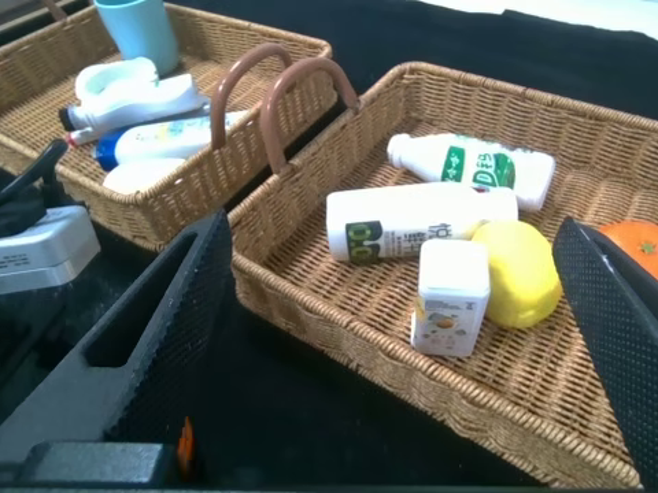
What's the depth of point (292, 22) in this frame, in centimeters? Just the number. 70.3
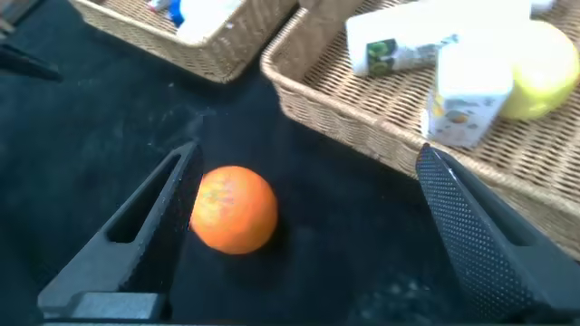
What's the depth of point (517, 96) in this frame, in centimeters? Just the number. 22.0
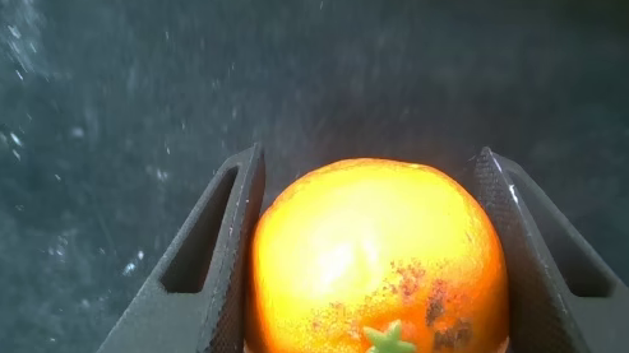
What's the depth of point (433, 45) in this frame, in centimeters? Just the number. 15.2
